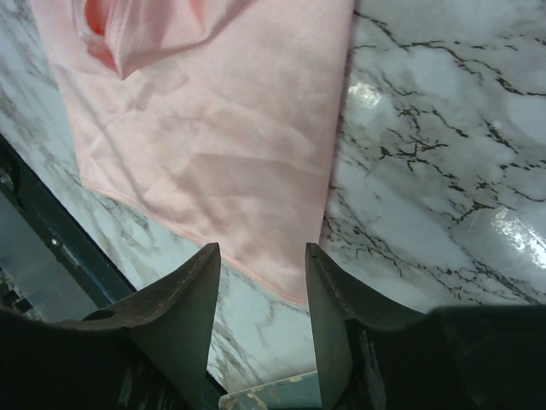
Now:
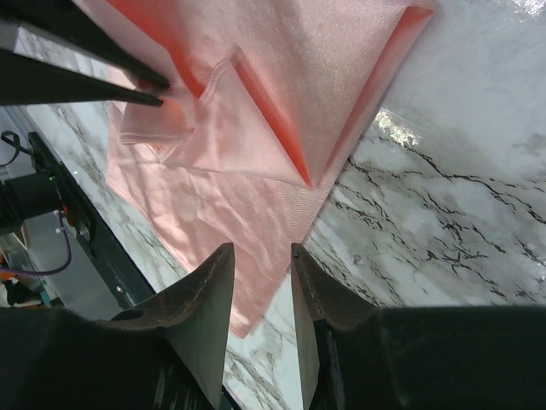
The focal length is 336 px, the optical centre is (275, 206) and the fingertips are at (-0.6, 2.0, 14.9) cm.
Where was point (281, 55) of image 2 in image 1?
out of view
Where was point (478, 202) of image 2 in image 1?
[439, 76]
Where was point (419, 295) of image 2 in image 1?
[370, 202]
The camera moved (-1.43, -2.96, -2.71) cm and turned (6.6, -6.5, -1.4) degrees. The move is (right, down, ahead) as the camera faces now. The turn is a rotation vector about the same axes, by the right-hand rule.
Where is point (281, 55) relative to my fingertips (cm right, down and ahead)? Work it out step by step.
Same point in image 1: out of view, so can't triangulate
Depth by eye ~ 18.2 cm
Right of the camera = (x - centre x) * depth / focal length = (281 - 275) * 18.2 / 336 = 0.3 cm
Down from the camera = (y - centre y) * depth / focal length = (55 - 206) * 18.2 / 336 = -8.2 cm
Offset = (right, down, depth) - fingertips = (0.3, -8.2, 18.2) - (-0.6, 2.0, 14.9) = (0.9, -10.2, 3.3) cm
Is that point where the fingertips would close? no
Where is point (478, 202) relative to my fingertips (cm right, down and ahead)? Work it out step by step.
Same point in image 1: (439, 76)
Lens distortion: small
Corrected for the turn = (439, 76) rotated by (-6.6, 6.5, 1.4) degrees = (485, 117)
Disparity in y = 117 - 202 = -85 px
Pixels from centre = 117 - 206 = -89 px
Depth = (focal length * move down - pixels from centre * move ahead) / disparity = (336 * (-2.96) - (-89) * (-2.71)) / (-85) = (-994.56 - 241.19) / (-85) = -1235.75 / (-85) = 14.5 cm
Right of the camera = (x - centre x) * depth / focal length = (478 - 275) * 14.5 / 336 = 8.8 cm
Down from the camera = (y - centre y) * depth / focal length = (202 - 206) * 14.5 / 336 = -0.2 cm
Offset = (right, down, depth) - fingertips = (8.8, -0.2, 14.5) - (-0.6, 2.0, 14.9) = (9.4, -2.2, -0.4) cm
Is that point where the fingertips would close? no
